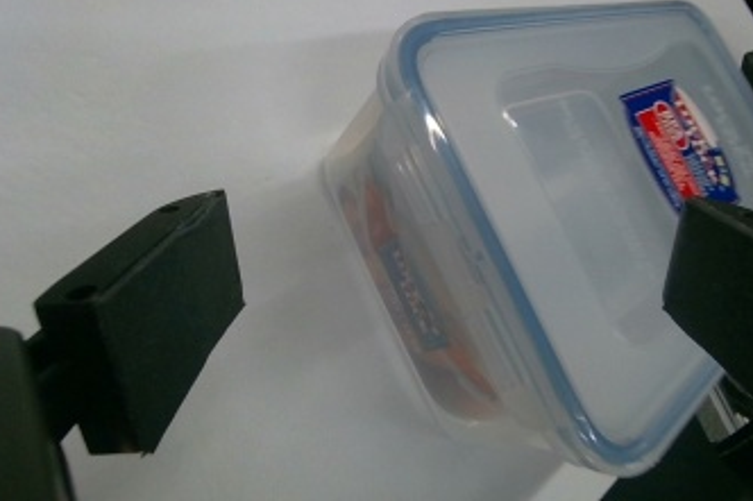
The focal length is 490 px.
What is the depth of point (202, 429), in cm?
12.9
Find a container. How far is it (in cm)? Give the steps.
Position in the image: (552, 121)
Edges: (475, 12), (682, 426)
Size in the image = √((682 - 475)² + (426 - 12)²) = 463 px
Actual size ≈ 12.2 cm
Depth = focal length · actual size / size in the image = 490 · 12.2 / 463 = 12.9 cm
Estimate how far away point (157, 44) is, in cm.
15.8
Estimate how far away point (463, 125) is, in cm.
12.1
